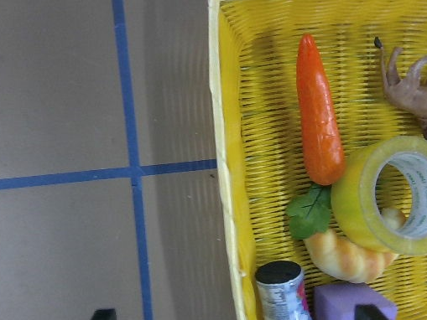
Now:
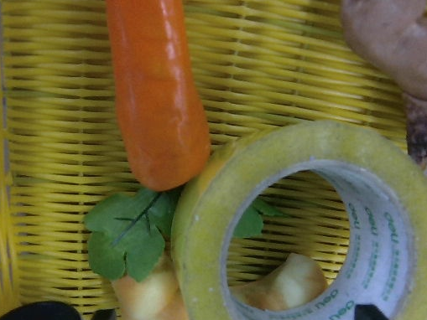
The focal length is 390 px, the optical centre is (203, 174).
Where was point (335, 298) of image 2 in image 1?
[414, 218]
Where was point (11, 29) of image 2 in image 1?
[245, 131]
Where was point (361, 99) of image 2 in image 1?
[398, 124]
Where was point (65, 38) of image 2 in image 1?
[269, 129]
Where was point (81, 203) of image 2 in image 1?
[280, 205]
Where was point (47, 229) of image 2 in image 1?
[266, 223]
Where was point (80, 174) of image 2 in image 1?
[279, 190]
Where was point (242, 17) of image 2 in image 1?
[340, 102]
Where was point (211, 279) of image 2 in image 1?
[373, 209]
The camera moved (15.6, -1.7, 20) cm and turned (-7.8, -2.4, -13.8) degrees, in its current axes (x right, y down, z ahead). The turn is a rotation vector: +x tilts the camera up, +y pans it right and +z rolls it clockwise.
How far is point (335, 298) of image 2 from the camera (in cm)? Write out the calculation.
In image 1: (414, 218)
Lens distortion: small
Corrected for the turn = (414, 218) rotated by (7.8, 2.4, 13.8) degrees = (422, 217)
Disparity in x = 422 - 335 = 87 px
Pixels from centre = 422 - 203 = 219 px
Depth = (focal length * move right - pixels from centre * move ahead) / disparity = (390 * 15.6 - 219 * 20) / 87 = (6084 - 4380) / 87 = 1704 / 87 = 19.6 cm
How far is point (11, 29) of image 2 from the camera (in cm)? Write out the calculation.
In image 1: (245, 131)
Lens distortion: small
Corrected for the turn = (245, 131) rotated by (7.8, 2.4, 13.8) degrees = (278, 90)
Disparity in x = 278 - 11 = 267 px
Pixels from centre = 278 - 203 = 75 px
Depth = (focal length * move right - pixels from centre * move ahead) / disparity = (390 * 15.6 - 75 * 20) / 267 = (6084 - 1500) / 267 = 4584 / 267 = 17.2 cm
